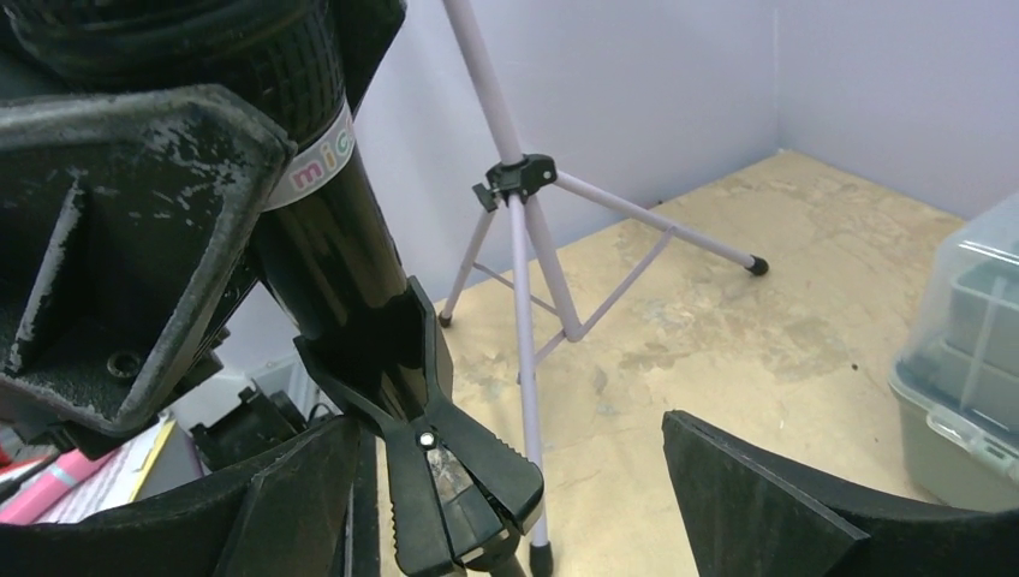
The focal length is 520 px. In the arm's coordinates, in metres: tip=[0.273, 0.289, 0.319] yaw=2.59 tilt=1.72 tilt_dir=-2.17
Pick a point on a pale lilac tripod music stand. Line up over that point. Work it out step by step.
Pale lilac tripod music stand: at (519, 241)
Going straight down, the gripper lands: below the picture
Gap right in the picture ≈ -0.020 m
Gap up in the picture ≈ 0.285 m
Picture right, in the arm's axes = (cos(yaw), sin(yaw)) = (cos(2.59), sin(2.59)) = (-0.852, 0.524)
Picture up, in the arm's axes = (-sin(yaw), cos(yaw)) = (-0.524, -0.852)
Move = gap right × picture right + gap up × picture up = -0.020 × (-0.852, 0.524) + 0.285 × (-0.524, -0.852) = (-0.132, -0.253) m
New position = tip + move = (0.273, 0.289) + (-0.132, -0.253) = (0.141, 0.036) m
Length of the move = √((-0.132)² + (-0.253)²) = 0.285 m
Lined up before moving (within 0.02 m)? 0.285 ≥ 0.02, so no
